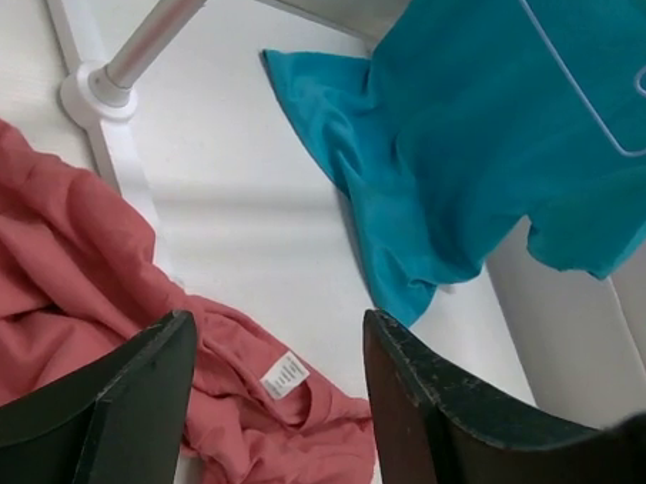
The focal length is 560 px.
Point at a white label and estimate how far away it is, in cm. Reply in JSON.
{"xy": [288, 371], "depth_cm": 42.7}
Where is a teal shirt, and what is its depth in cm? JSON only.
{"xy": [457, 134], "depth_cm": 74.1}
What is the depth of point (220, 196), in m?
0.541
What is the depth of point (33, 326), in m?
0.355
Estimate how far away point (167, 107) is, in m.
0.535
